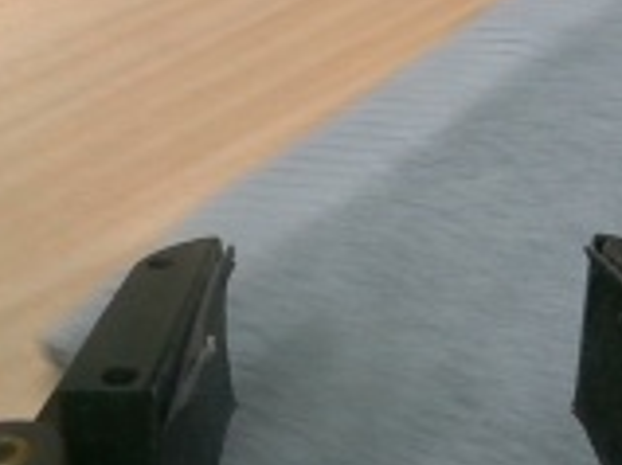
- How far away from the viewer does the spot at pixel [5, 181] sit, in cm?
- 14.5 centimetres
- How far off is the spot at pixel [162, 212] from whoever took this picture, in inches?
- 5.8 inches
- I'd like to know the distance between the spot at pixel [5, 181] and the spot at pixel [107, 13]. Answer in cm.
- 4.4 centimetres
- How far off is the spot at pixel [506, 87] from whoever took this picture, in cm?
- 17.7 centimetres
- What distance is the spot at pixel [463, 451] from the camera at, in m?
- 0.133 metres
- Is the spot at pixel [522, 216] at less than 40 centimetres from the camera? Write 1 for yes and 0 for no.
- 1
